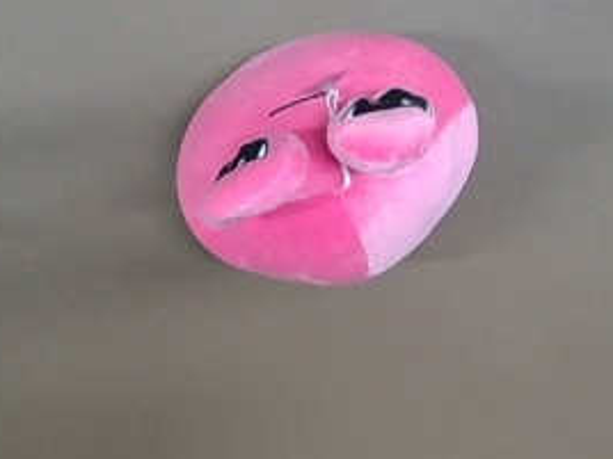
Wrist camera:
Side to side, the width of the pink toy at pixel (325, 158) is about 0.180 meters.
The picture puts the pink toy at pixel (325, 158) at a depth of 0.460 meters.
